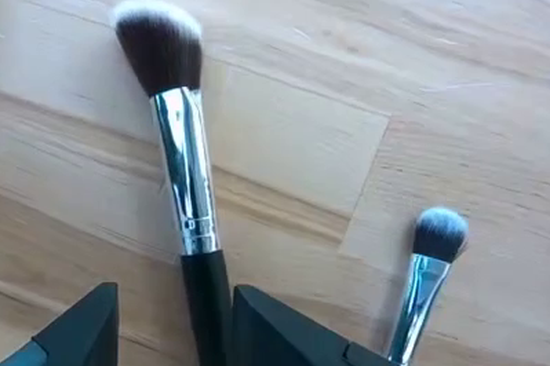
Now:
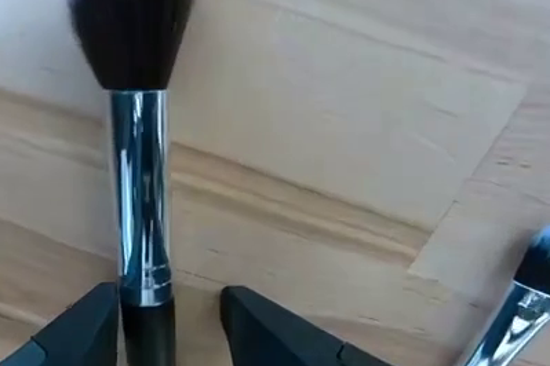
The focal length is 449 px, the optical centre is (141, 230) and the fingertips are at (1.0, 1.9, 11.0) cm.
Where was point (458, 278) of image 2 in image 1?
[373, 256]
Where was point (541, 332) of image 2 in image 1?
[437, 294]
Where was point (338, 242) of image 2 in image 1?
[286, 228]
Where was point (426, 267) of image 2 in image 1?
[350, 248]
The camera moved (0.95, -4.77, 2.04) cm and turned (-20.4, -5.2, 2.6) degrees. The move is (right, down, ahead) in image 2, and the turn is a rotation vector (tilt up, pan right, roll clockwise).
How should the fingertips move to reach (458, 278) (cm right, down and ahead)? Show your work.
In image 1: (373, 256)
Lens distortion: small
With the camera's turn undone = (373, 256) rotated by (20.4, 5.2, -2.6) degrees = (438, 76)
Parallax in y = 76 - 278 = -202 px
Pixels from centre = 76 - 230 = -154 px
Depth = (focal length * move down - pixels from centre * move ahead) / parallax = (449 * (-4.77) - (-154) * 2.04) / (-202) = (-2141.73 - (-314.16)) / (-202) = -1827.57 / (-202) = 9.0 cm
Right of the camera = (x - centre x) * depth / focal length = (458 - 141) * 9.0 / 449 = 6.4 cm
Down from the camera = (y - centre y) * depth / focal length = (278 - 230) * 9.0 / 449 = 1.0 cm
From the fingertips = (right, down, depth) - fingertips = (6.4, 1.0, 9.0) - (1.0, 1.9, 11.0) = (5.4, -0.9, -2.0) cm
Would the fingertips close on that exact spot? no
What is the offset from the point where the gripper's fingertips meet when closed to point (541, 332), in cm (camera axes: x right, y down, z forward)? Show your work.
In image 1: (437, 294)
Lens distortion: small
With the camera's turn undone = (437, 294) rotated by (20.4, 5.2, -2.6) degrees = (505, 115)
Parallax in y = 115 - 332 = -217 px
Pixels from centre = 115 - 230 = -115 px
Depth = (focal length * move down - pixels from centre * move ahead) / parallax = (449 * (-4.77) - (-115) * 2.04) / (-217) = (-2141.73 - (-234.6)) / (-217) = -1907.13 / (-217) = 8.8 cm
Right of the camera = (x - centre x) * depth / focal length = (541 - 141) * 8.8 / 449 = 7.8 cm
Down from the camera = (y - centre y) * depth / focal length = (332 - 230) * 8.8 / 449 = 2.0 cm
From the fingertips = (right, down, depth) - fingertips = (7.8, 2.0, 8.8) - (1.0, 1.9, 11.0) = (6.8, 0.1, -2.2) cm
Would the fingertips close on that exact spot? no
